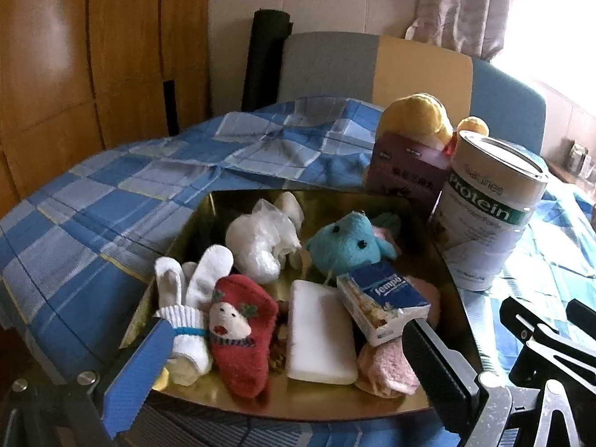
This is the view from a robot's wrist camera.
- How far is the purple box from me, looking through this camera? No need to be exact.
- 32 cm.
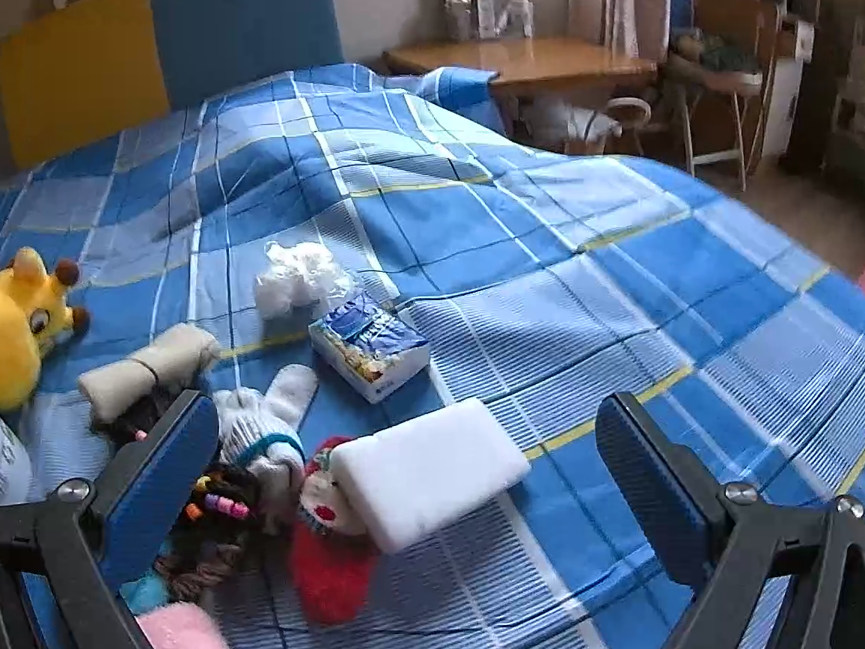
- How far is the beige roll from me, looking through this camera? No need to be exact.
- 24 cm.
